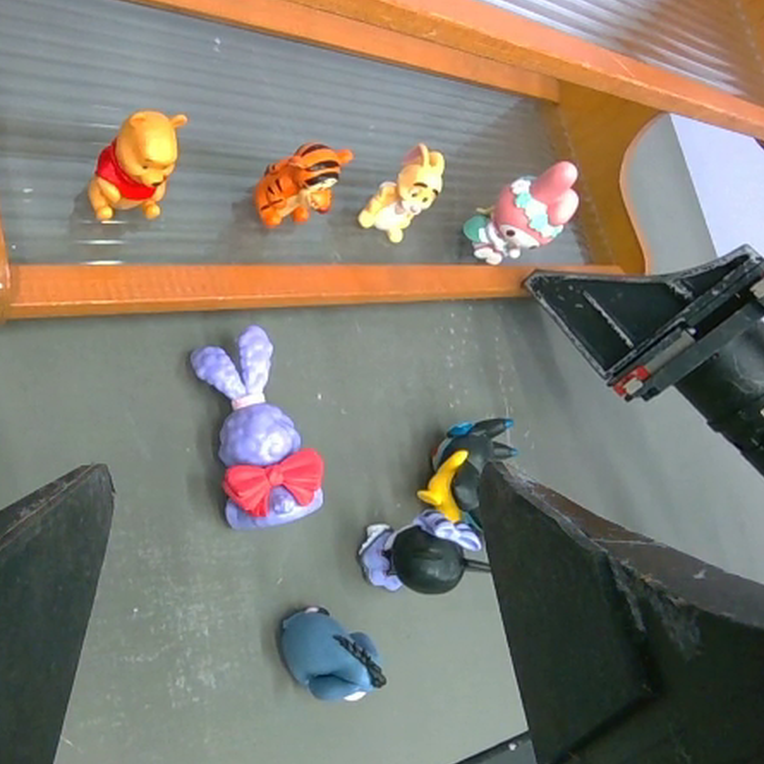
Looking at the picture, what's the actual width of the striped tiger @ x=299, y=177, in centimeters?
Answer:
Close to 3.0 cm.
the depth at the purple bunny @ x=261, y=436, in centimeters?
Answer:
Maybe 29.0 cm.
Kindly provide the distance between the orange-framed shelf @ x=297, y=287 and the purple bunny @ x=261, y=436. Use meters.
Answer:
Approximately 0.083 m.
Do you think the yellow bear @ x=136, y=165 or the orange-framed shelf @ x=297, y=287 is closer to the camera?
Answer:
The yellow bear is closer.
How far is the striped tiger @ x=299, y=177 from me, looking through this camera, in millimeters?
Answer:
It's roughly 310 mm from the lens.
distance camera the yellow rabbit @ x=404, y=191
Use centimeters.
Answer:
Depth: 35.7 cm.
